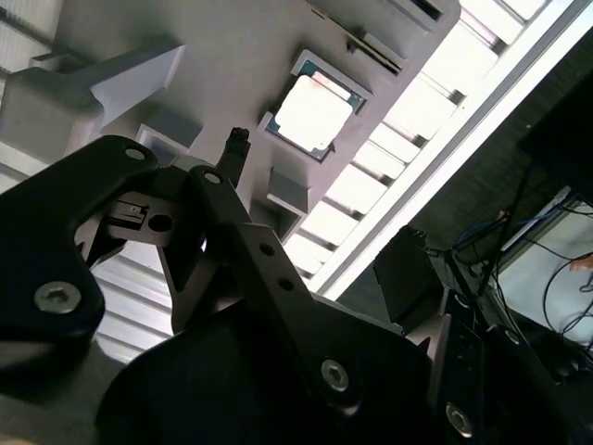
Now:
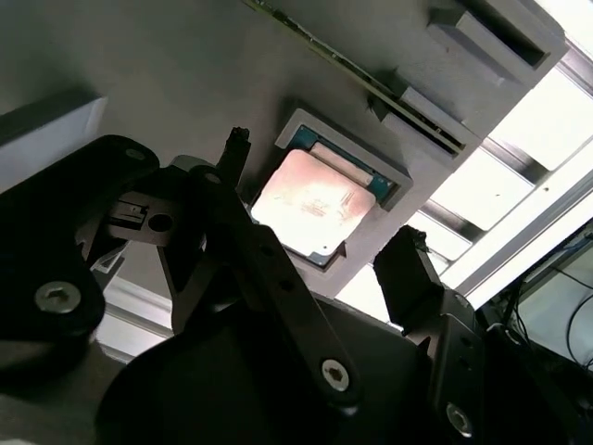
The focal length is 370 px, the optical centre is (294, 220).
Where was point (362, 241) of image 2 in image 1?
[345, 142]
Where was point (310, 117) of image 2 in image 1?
[312, 55]
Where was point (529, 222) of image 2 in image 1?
[456, 132]
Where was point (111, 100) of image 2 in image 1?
[189, 47]
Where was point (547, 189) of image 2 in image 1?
[463, 108]
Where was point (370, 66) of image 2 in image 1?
[348, 23]
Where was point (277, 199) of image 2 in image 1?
[291, 109]
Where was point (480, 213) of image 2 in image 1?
[423, 126]
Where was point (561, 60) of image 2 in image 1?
[461, 18]
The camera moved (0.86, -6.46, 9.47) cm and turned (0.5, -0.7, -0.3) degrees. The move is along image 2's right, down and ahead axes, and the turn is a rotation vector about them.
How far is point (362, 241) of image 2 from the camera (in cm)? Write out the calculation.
Same point in image 1: (345, 142)
Lens distortion: small
Corrected for the turn = (345, 142) rotated by (-0.5, 0.7, 0.3) degrees = (350, 146)
Shift in y = 146 - 241 = -95 px
Pixels from centre = 146 - 220 = -74 px
Depth = (focal length × move down - pixels from centre × move ahead) / shift = (370 × (-6.46) - (-74) × 9.47) / (-95) = (-2390.2 - (-700.78)) / (-95) = -1689.42 / (-95) = 17.8 cm
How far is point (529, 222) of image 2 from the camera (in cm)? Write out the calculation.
Same point in image 1: (456, 132)
Lens distortion: small
Corrected for the turn = (456, 132) rotated by (-0.5, 0.7, 0.3) degrees = (462, 136)
Shift in y = 136 - 222 = -86 px
Pixels from centre = 136 - 220 = -84 px
Depth = (focal length × move down - pixels from centre × move ahead) / shift = (370 × (-6.46) - (-84) × 9.47) / (-86) = (-2390.2 - (-795.48)) / (-86) = -1594.72 / (-86) = 18.5 cm
